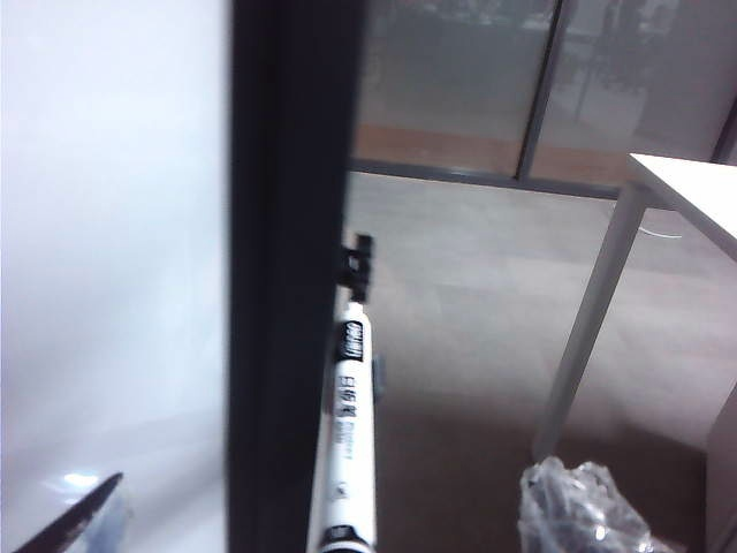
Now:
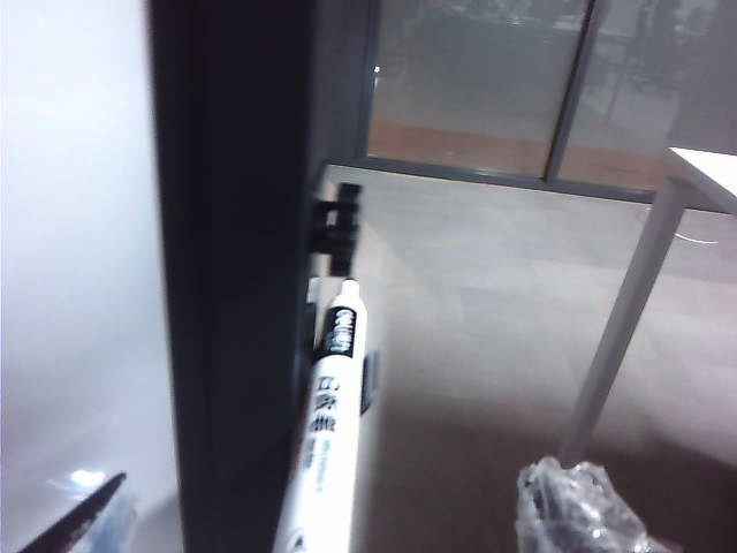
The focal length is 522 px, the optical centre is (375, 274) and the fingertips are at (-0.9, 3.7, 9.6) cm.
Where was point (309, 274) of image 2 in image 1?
[337, 301]
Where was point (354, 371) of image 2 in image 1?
[365, 372]
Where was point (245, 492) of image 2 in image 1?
[285, 465]
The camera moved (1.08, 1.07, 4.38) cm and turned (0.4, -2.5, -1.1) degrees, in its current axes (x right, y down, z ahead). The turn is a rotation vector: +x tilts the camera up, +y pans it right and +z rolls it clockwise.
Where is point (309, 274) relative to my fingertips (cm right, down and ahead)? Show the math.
Same point in image 1: (337, 301)
Lens distortion: small
Corrected for the turn = (337, 301) rotated by (-0.4, 2.5, 1.1) degrees = (359, 304)
Disparity in x = 359 - 309 = 50 px
Pixels from centre = 359 - 375 = -16 px
Depth = (focal length × move right - pixels from centre × move ahead) / disparity = (522 × 1.08 - (-16) × 4.38) / 50 = (563.76 - (-70.08)) / 50 = 633.84 / 50 = 12.7 cm
Right of the camera = (x - centre x) × depth / focal length = (309 - 375) × 12.7 / 522 = -1.6 cm
Down from the camera = (y - centre y) × depth / focal length = (274 - 274) × 12.7 / 522 = 0.0 cm
Offset = (right, down, depth) - fingertips = (-1.6, 0.0, 12.7) - (-0.9, 3.7, 9.6) = (-0.7, -3.7, 3.1) cm
If I closed now, would that point be between the fingertips? no
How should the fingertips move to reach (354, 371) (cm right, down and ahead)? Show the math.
Same point in image 1: (365, 372)
Lens distortion: small
Corrected for the turn = (365, 372) rotated by (-0.4, 2.5, 1.1) degrees = (386, 376)
Disparity in x = 386 - 354 = 32 px
Pixels from centre = 386 - 375 = 11 px
Depth = (focal length × move right - pixels from centre × move ahead) / disparity = (522 × 1.08 - 11 × 4.38) / 32 = (563.76 - 48.18) / 32 = 515.58 / 32 = 16.1 cm
Right of the camera = (x - centre x) × depth / focal length = (354 - 375) × 16.1 / 522 = -0.6 cm
Down from the camera = (y - centre y) × depth / focal length = (371 - 274) × 16.1 / 522 = 3.0 cm
Offset = (right, down, depth) - fingertips = (-0.6, 3.0, 16.1) - (-0.9, 3.7, 9.6) = (0.3, -0.7, 6.5) cm
If I closed now, would that point be between the fingertips? no
